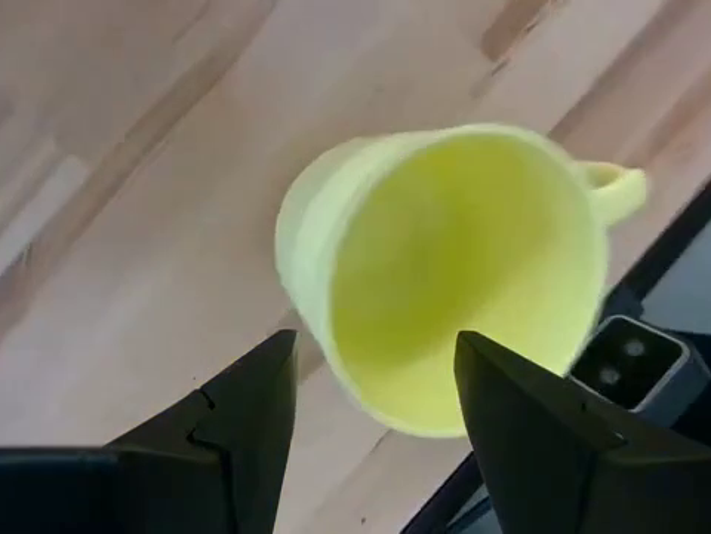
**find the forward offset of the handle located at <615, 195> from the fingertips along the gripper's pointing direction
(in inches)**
~2.2 inches

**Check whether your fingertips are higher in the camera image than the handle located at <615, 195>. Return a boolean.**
false

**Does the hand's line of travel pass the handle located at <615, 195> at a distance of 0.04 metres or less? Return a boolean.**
false

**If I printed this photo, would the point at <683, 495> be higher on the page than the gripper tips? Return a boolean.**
false

